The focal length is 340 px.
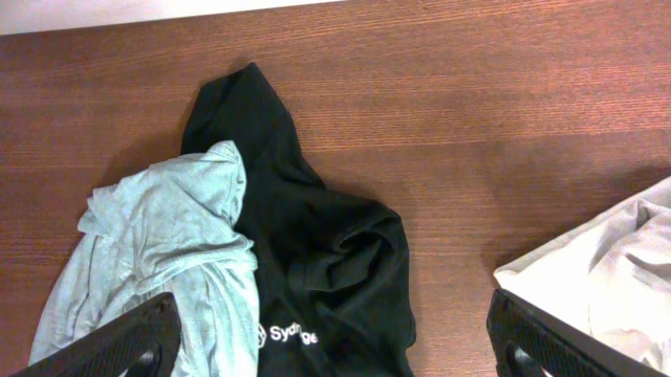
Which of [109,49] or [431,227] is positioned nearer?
[431,227]

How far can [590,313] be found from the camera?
29.4cm

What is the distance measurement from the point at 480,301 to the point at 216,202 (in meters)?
0.248

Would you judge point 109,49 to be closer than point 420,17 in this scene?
No

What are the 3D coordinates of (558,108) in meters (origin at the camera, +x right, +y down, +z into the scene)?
(0.203, -0.074, 0.308)

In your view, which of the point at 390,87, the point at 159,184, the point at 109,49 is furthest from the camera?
the point at 109,49

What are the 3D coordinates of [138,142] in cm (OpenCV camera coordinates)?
(-19.8, -4.6, 33.9)

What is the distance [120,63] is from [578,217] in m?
0.467

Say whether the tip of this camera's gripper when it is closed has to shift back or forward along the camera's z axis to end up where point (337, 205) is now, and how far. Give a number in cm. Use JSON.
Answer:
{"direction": "forward", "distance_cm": 21.4}

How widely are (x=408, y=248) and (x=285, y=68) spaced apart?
20.6cm

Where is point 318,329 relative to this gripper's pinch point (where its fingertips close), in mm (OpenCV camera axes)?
(-15, 88, 198)

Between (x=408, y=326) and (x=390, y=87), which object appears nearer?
(x=408, y=326)

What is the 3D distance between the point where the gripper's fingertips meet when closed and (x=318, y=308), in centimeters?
21.2

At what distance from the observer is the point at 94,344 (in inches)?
2.56

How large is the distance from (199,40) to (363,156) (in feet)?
0.665

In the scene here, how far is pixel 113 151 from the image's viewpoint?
1.120 ft

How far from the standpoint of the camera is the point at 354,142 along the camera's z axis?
321mm

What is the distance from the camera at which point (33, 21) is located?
13.66 inches

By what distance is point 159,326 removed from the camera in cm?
8.5

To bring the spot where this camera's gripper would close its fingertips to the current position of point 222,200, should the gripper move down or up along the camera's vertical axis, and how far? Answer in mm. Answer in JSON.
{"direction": "up", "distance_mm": 24}

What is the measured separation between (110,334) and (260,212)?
0.783 feet

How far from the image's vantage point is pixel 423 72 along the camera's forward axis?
1.050 feet

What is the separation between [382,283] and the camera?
28.1cm

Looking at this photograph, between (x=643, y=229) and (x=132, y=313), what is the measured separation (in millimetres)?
384

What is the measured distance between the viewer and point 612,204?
11.81 inches

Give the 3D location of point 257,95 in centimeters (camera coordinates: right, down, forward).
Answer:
(-7.3, -8.6, 31.5)

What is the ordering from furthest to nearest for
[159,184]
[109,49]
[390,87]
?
[109,49] > [390,87] > [159,184]
